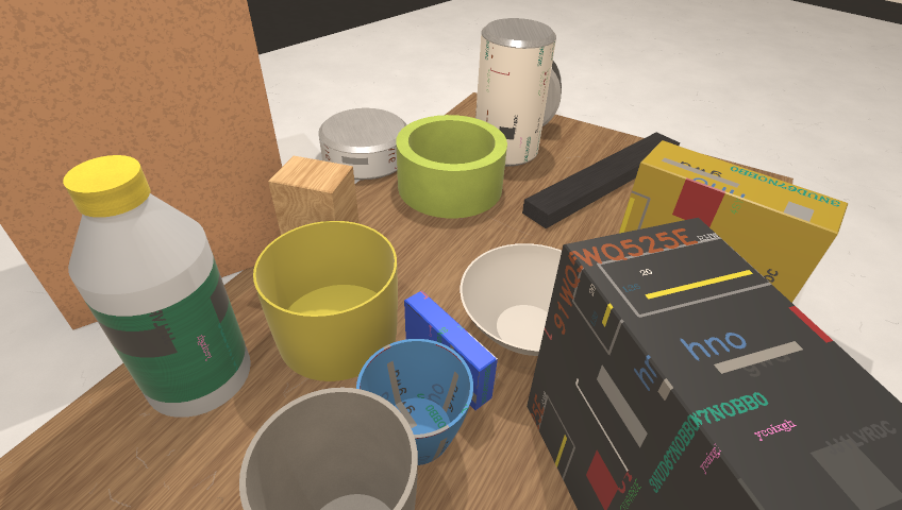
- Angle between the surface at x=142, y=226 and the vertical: 31 deg
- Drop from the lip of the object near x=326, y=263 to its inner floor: 5.6 cm
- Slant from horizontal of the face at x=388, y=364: 80 deg
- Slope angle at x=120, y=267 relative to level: 59 deg
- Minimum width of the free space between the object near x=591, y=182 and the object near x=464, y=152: 2.6 cm
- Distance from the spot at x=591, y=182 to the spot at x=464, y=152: 12.3 cm
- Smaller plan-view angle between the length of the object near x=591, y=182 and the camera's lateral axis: 40 deg
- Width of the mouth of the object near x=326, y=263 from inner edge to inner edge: 8.1 cm
